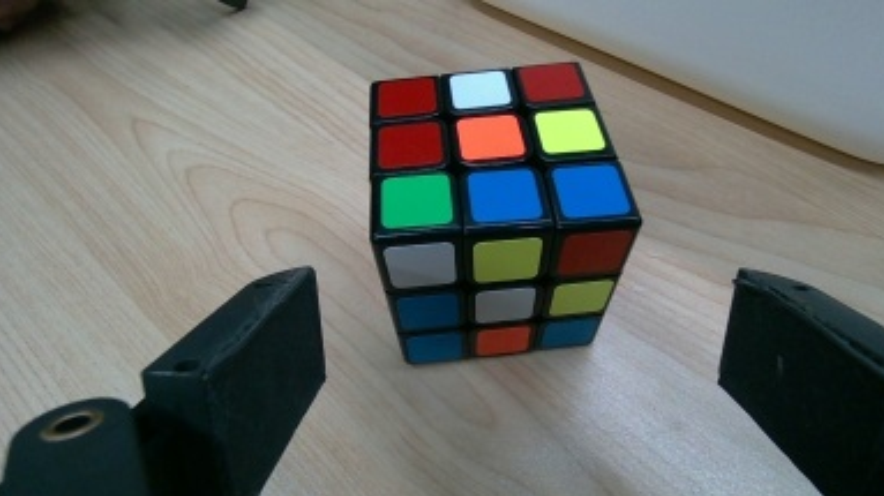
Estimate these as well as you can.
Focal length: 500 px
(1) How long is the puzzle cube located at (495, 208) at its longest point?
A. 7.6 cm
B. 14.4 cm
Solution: A
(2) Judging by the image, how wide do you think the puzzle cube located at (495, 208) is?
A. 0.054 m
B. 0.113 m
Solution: A
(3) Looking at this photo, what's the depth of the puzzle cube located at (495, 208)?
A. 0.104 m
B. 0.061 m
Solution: A
